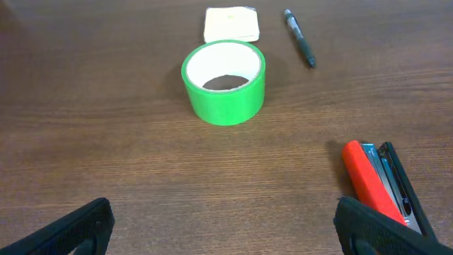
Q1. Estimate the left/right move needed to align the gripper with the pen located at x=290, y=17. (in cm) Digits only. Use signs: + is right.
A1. +9.7

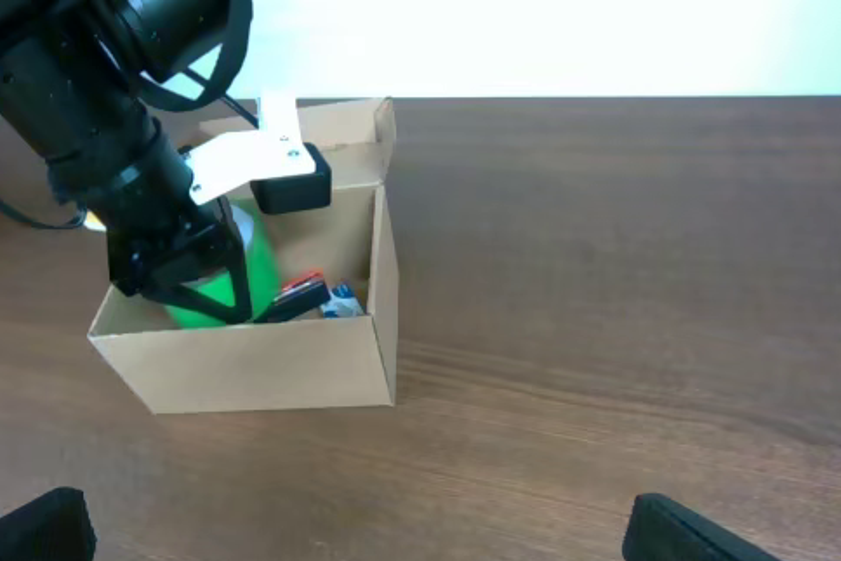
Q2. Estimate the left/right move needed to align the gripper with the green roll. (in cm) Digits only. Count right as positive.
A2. -7.1

